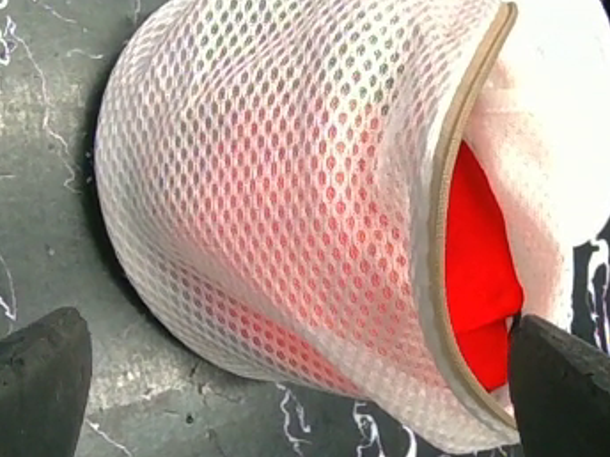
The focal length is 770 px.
Question: Who's farther from the camera here, point (437, 238) or point (73, 332)?
Answer: point (437, 238)

Question: Is point (405, 252) set back farther from the camera than point (554, 449)?
Answer: yes

Question: Camera distance of point (155, 156)? [millimeters]
Answer: approx. 250 mm

Question: does point (607, 103) sit further than 630 mm away from the lens
Answer: no

